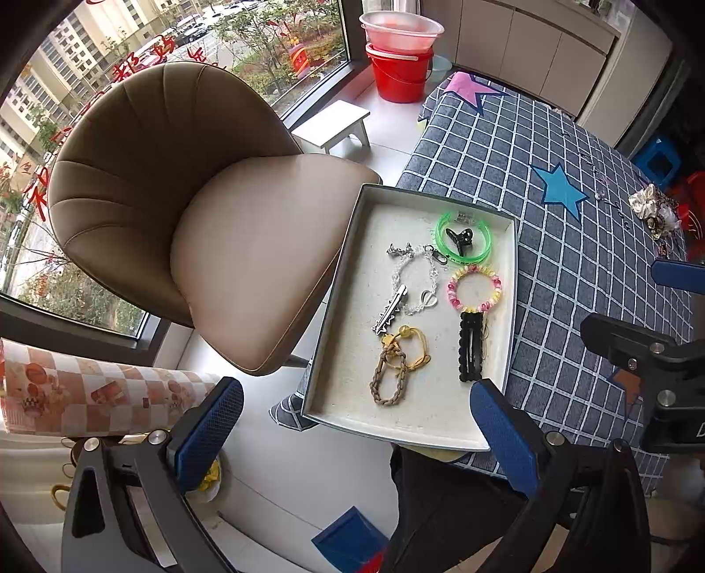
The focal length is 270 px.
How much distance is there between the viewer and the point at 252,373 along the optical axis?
1.463 ft

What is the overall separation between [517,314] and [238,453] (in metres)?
0.992

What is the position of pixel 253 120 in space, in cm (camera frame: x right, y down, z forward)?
(-22.6, -39.9, 47.3)

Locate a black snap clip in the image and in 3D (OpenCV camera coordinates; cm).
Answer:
(471, 347), at (13.4, 5.4, 29.2)

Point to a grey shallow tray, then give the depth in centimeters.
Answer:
(347, 282), 33.1 centimeters

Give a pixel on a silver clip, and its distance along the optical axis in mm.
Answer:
(390, 313), 309 mm

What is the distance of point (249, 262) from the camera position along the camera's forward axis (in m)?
0.492

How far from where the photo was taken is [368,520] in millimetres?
716

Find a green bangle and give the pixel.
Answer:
(488, 240)

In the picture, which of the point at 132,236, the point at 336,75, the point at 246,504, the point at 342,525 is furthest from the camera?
the point at 336,75

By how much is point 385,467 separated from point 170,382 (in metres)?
0.706

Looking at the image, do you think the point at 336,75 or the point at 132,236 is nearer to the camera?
the point at 132,236

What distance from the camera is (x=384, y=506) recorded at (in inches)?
28.69

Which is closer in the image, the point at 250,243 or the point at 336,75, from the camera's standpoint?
the point at 250,243

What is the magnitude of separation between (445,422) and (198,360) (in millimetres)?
970

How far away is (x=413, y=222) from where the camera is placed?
34.4cm

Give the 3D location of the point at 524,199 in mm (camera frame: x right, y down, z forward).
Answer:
(262, -158, 343)

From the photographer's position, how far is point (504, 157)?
36.9cm

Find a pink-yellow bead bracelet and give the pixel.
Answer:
(476, 289)

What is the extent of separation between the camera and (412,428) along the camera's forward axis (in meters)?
0.280

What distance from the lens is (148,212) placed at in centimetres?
46.5

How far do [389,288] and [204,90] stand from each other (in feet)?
1.852

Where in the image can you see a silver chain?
(419, 277)
